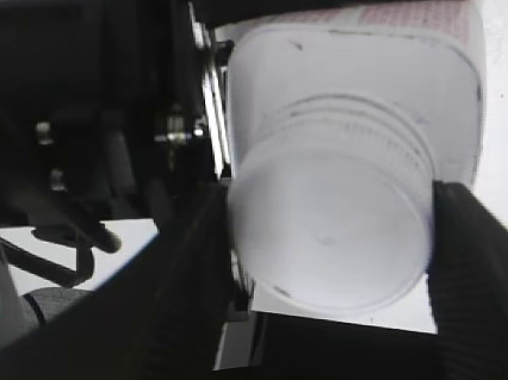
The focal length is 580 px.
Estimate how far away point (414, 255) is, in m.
0.102
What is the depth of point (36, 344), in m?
0.068
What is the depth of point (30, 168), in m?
0.132
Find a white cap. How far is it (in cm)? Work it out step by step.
Position in the image: (330, 195)
Edge pixels: (329, 314), (333, 95)
Span in the image = sqrt((333 - 329)^2 + (314 - 95)^2) = 219 px
Actual span: about 4.1 cm
Distance = focal length * actual span / span in the image = 580 * 4.1 / 219 = 10.9 cm
